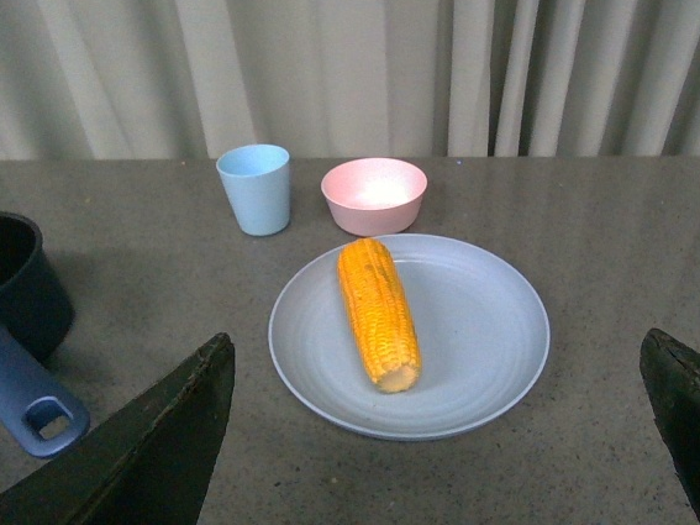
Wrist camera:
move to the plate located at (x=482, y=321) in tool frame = Right: 2.6 in, down: 8.1 in, forward: 9.9 in
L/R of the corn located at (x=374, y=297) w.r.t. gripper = Left
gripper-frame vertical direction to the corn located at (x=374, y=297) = Down
